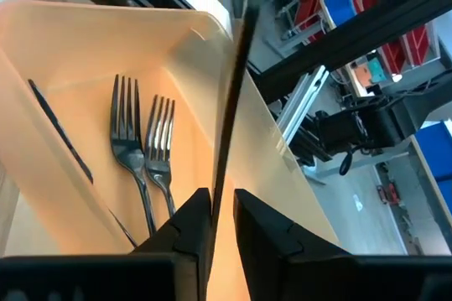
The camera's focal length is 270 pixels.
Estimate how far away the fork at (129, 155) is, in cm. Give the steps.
Physical size ~ 2.0 cm
Edge pixels: (115, 157), (142, 154)
Size in pixels = sqrt((142 - 115)**2 + (157 - 154)**2) = 27 px
Distance from the camera = focal length * physical size / size in pixels = 270 * 2.0 / 27 = 20.0 cm
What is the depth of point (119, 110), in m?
0.194
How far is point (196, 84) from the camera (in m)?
0.254
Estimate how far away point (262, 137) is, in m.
0.246
